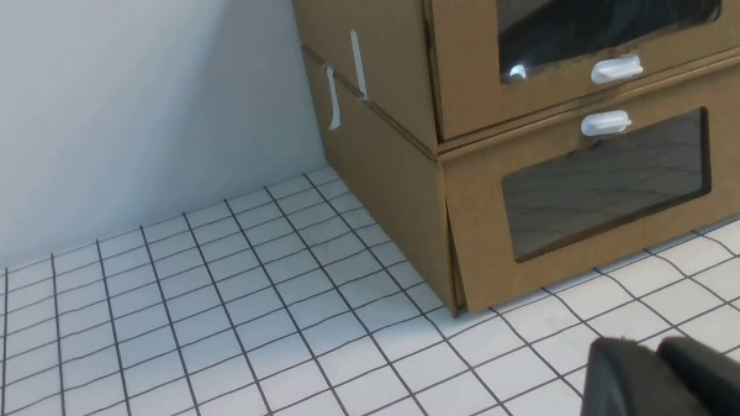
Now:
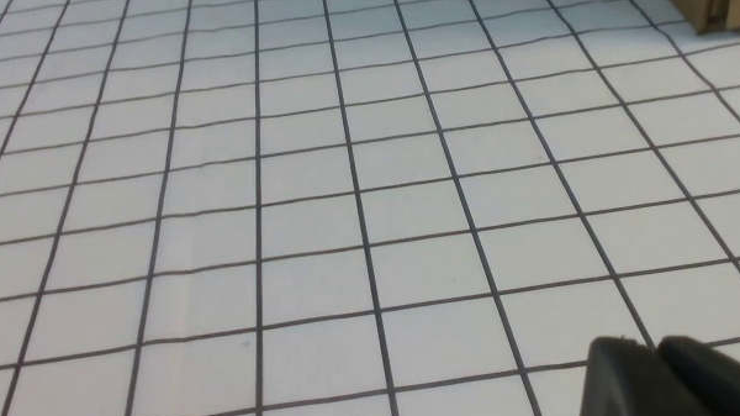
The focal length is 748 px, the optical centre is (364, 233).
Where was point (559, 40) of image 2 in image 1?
[359, 341]
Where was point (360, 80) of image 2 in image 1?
[217, 411]
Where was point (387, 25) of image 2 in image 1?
[230, 349]
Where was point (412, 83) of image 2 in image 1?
[258, 405]
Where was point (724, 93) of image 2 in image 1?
[478, 369]
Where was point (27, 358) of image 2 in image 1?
out of view
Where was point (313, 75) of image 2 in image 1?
[178, 415]
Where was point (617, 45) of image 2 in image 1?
[401, 338]
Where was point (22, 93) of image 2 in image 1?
out of view
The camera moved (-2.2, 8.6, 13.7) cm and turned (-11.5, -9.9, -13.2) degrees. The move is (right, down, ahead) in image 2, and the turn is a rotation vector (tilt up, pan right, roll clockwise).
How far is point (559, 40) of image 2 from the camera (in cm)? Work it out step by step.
In image 1: (359, 341)
Lens distortion: small
With the camera's turn undone = (359, 341) rotated by (11.5, 9.9, 13.2) degrees = (481, 202)
Parallax in y = 202 − 40 = 162 px
Pixels from centre = 202 − 233 = -31 px
Depth = (focal length × move down − pixels from centre × move ahead) / parallax = (748 × 8.6 − (-31) × 13.7) / 162 = (6432.8 − (-424.7)) / 162 = 6857.5 / 162 = 42.3 cm
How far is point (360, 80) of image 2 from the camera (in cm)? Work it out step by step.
In image 1: (217, 411)
Lens distortion: small
With the camera's turn undone = (217, 411) rotated by (11.5, 9.9, 13.2) degrees = (331, 235)
Parallax in y = 235 − 80 = 155 px
Pixels from centre = 235 − 233 = 2 px
Depth = (focal length × move down − pixels from centre × move ahead) / parallax = (748 × 8.6 − 2 × 13.7) / 155 = (6432.8 − 27.4) / 155 = 6405.4 / 155 = 41.3 cm
